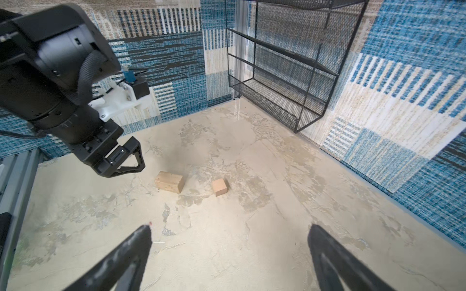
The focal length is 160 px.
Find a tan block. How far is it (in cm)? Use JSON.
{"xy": [170, 182], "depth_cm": 37.8}
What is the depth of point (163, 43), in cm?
53.2
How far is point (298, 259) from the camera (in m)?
0.298
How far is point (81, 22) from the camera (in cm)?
16.0
